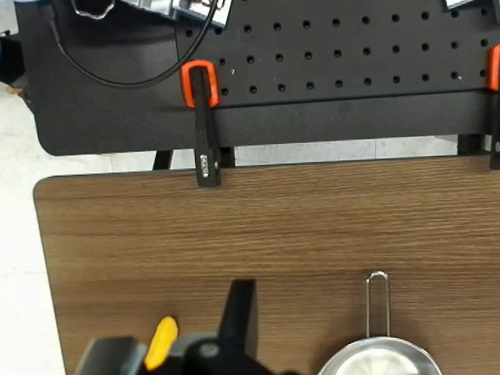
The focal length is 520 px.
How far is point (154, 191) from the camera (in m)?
0.498
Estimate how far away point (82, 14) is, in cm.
44.6
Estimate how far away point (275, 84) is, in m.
0.458
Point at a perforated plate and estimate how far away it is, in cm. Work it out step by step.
Position in the image: (333, 40)
Edge pixels: (202, 44), (495, 44)
Apparent span = 495 − 202 = 293 px
True span ≈ 25.2 cm
Depth = focal length × true span / apparent span = 520 × 25.2 / 293 = 44.7 cm
